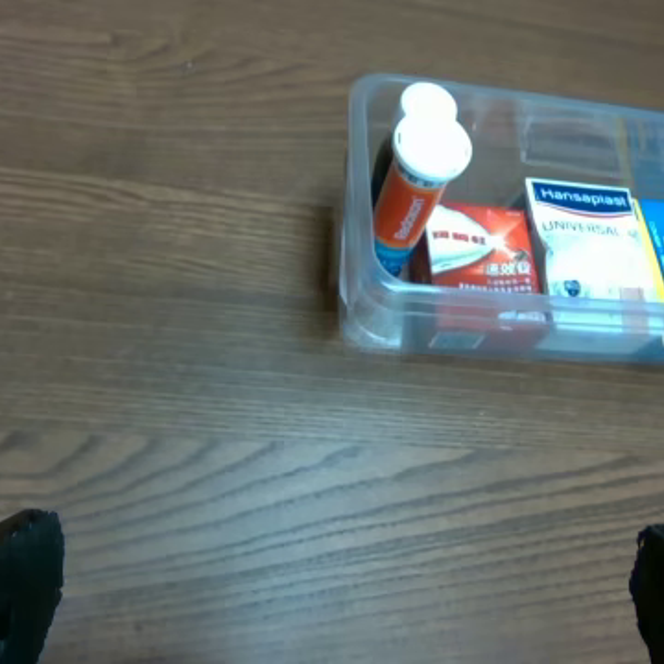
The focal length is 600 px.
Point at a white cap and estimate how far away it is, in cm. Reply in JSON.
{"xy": [430, 141], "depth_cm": 25.2}
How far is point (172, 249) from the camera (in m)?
0.36
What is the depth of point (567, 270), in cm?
36.3
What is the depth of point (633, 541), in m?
0.35
